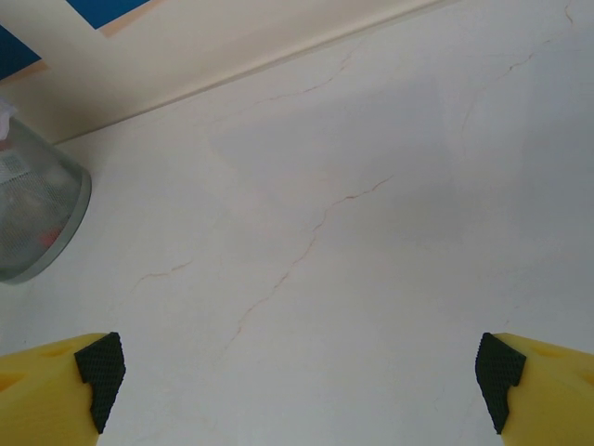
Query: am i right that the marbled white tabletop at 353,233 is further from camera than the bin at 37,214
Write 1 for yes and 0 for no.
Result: 0
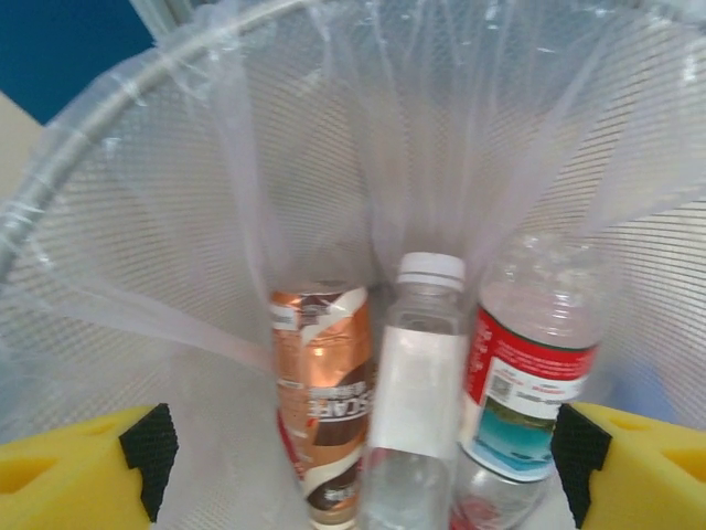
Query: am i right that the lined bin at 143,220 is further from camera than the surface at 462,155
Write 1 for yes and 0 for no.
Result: 0
